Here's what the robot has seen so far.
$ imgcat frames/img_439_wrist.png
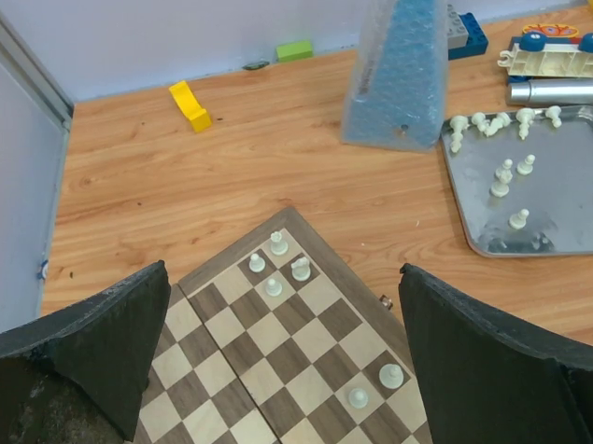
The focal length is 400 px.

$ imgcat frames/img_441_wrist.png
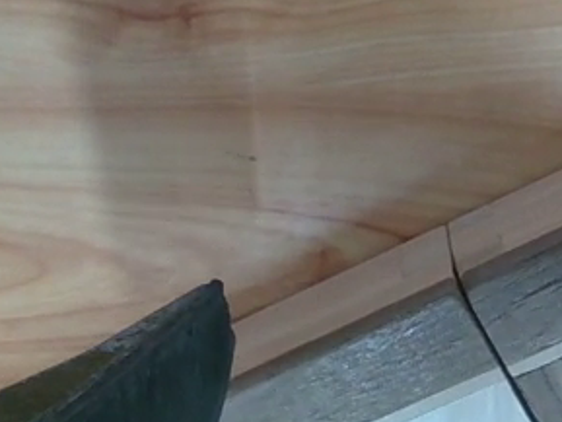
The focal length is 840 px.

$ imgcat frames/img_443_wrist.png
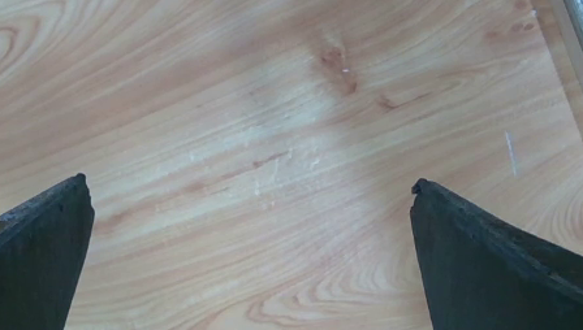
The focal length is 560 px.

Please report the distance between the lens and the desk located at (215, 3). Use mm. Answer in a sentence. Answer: The estimated depth of the desk located at (215, 3) from the camera is 288 mm.
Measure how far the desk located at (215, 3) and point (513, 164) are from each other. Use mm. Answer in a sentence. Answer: The straight-line distance between the desk located at (215, 3) and point (513, 164) is 172 mm.
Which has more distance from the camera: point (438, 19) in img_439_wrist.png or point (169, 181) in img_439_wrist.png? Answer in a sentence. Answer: Of point (169, 181) in img_439_wrist.png and point (438, 19) in img_439_wrist.png, the one farther from the camera is point (169, 181) in img_439_wrist.png.
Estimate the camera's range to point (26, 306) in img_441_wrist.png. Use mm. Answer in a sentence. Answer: From where the picture was taken, point (26, 306) in img_441_wrist.png is about 193 mm away.
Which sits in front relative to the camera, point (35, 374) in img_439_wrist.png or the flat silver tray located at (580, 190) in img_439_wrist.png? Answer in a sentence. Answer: Looking at point (35, 374) in img_439_wrist.png and the flat silver tray located at (580, 190) in img_439_wrist.png, what sits nearer the lens is point (35, 374) in img_439_wrist.png.
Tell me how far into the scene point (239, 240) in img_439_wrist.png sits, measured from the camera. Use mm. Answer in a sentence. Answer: Along the camera's viewing axis, point (239, 240) in img_439_wrist.png is 422 mm out.
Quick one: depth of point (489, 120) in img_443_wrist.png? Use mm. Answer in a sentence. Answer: Measured from the camera, point (489, 120) in img_443_wrist.png is 283 mm away.
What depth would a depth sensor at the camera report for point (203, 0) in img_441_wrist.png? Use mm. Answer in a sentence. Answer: Point (203, 0) in img_441_wrist.png sits 160 mm from the camera.
